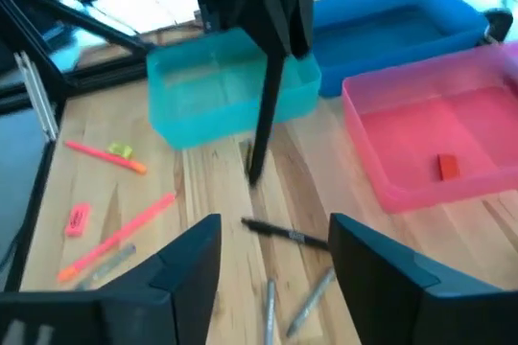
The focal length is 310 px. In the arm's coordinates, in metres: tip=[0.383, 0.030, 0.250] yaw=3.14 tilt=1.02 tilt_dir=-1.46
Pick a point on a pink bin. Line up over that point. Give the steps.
Pink bin: at (474, 134)
Where the gripper would land: below the image
Error right in the image ≈ 0.253 m
Error up in the image ≈ 0.245 m
Image right, in the arm's axes = (cos(yaw), sin(yaw)) = (cos(3.14), sin(3.14)) = (-1.000, 0.002)
Image up, in the arm's axes = (-sin(yaw), cos(yaw)) = (-0.002, -1.000)
Move = error right * image right + error up * image up = 0.253 * (-1.000, 0.002) + 0.245 * (-0.002, -1.000) = (-0.253, -0.244) m
Target = tip + move = (0.383, 0.030) + (-0.253, -0.244) = (0.130, -0.214) m
Length of the move = sqrt((-0.253)^2 + (-0.244)^2) = 0.351 m
Already lined up (within 0.02 m)? 0.351 >= 0.02, so no
